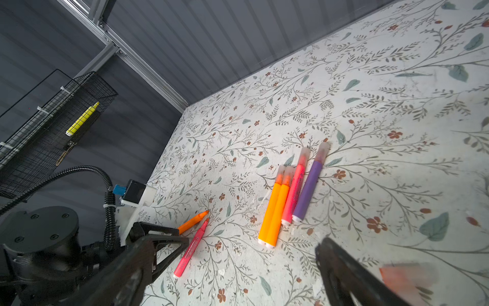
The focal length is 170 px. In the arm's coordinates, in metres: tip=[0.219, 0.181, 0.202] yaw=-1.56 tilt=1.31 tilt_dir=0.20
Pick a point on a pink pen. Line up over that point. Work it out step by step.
Pink pen: pixel (180, 268)
Going straight down, the gripper lands at: (329, 290)
Error right in the picture ≈ -0.268 m
Error up in the picture ≈ 0.057 m
Picture right, in the arm's axes = (cos(yaw), sin(yaw)) = (cos(-1.56), sin(-1.56)) = (0.011, -1.000)
Picture up, in the arm's axes = (-sin(yaw), cos(yaw)) = (1.000, 0.011)
Move = error right × picture right + error up × picture up = -0.268 × (0.011, -1.000) + 0.057 × (1.000, 0.011) = (0.054, 0.269) m
New position = tip + move = (0.219, 0.181) + (0.054, 0.269) = (0.273, 0.450) m
Distance to move = √(0.054² + 0.269²) = 0.274 m
Lined up to begin with (within 0.02 m)? 0.274 ≥ 0.02, so no
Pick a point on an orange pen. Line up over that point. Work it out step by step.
Orange pen: pixel (269, 214)
Going straight down, the gripper lands at: (329, 290)
Error right in the picture ≈ -0.056 m
Error up in the picture ≈ 0.100 m
Picture right, in the arm's axes = (cos(yaw), sin(yaw)) = (cos(-1.56), sin(-1.56)) = (0.011, -1.000)
Picture up, in the arm's axes = (-sin(yaw), cos(yaw)) = (1.000, 0.011)
Move = error right × picture right + error up × picture up = -0.056 × (0.011, -1.000) + 0.100 × (1.000, 0.011) = (0.099, 0.057) m
New position = tip + move = (0.219, 0.181) + (0.099, 0.057) = (0.318, 0.238) m
Distance to move = √(0.099² + 0.057²) = 0.114 m
Lined up to begin with (within 0.02 m)? 0.114 ≥ 0.02, so no
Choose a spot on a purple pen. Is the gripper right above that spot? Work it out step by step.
Purple pen: pixel (309, 185)
Going straight down, the gripper lands at: (329, 290)
Error right in the picture ≈ 0.021 m (measured parallel to the ground, though from here the point appears left of the landing spot)
Error up in the picture ≈ 0.122 m
Picture right, in the arm's axes = (cos(yaw), sin(yaw)) = (cos(-1.56), sin(-1.56)) = (0.011, -1.000)
Picture up, in the arm's axes = (-sin(yaw), cos(yaw)) = (1.000, 0.011)
Move = error right × picture right + error up × picture up = 0.021 × (0.011, -1.000) + 0.122 × (1.000, 0.011) = (0.122, -0.020) m
New position = tip + move = (0.219, 0.181) + (0.122, -0.020) = (0.341, 0.161) m
Distance to move = √(0.122² + (-0.020)²) = 0.124 m
Lined up (within 0.02 m)? 0.124 ≥ 0.02, so no
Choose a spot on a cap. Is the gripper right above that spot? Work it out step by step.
Cap: pixel (325, 145)
Going straight down, the gripper lands at: (329, 290)
Error right in the picture ≈ 0.066 m (measured parallel to the ground, though from here the point appears left of the landing spot)
Error up in the picture ≈ 0.179 m
Picture right, in the arm's axes = (cos(yaw), sin(yaw)) = (cos(-1.56), sin(-1.56)) = (0.011, -1.000)
Picture up, in the arm's axes = (-sin(yaw), cos(yaw)) = (1.000, 0.011)
Move = error right × picture right + error up × picture up = 0.066 × (0.011, -1.000) + 0.179 × (1.000, 0.011) = (0.180, -0.064) m
New position = tip + move = (0.219, 0.181) + (0.180, -0.064) = (0.399, 0.117) m
Distance to move = √(0.180² + (-0.064)²) = 0.191 m
Lined up (within 0.02 m)? 0.191 ≥ 0.02, so no
